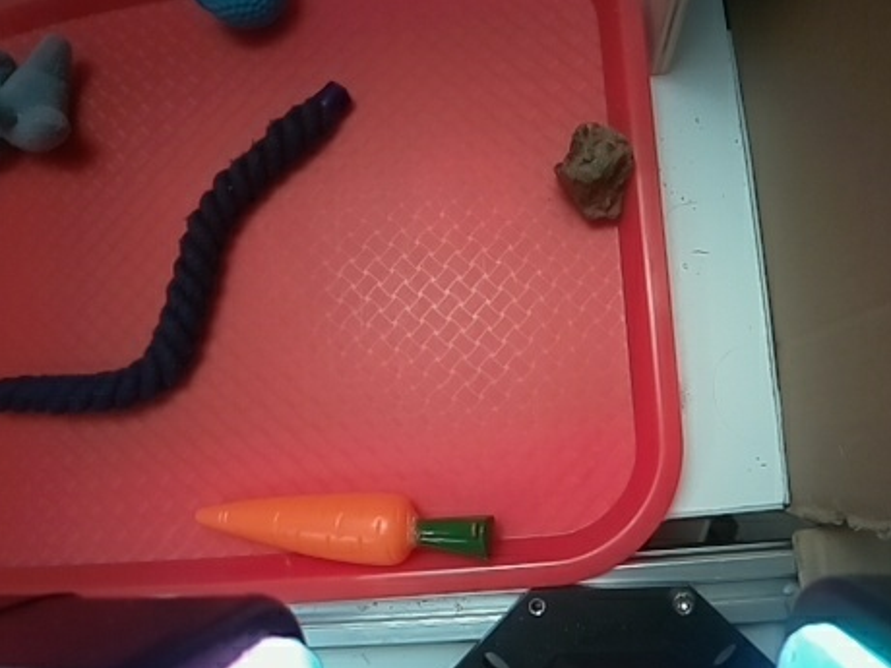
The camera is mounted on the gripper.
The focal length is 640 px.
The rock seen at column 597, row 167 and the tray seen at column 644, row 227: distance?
3.2 centimetres.
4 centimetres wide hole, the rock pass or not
Yes.
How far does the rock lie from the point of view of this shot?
25.4 centimetres.
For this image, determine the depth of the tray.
26.8 centimetres.
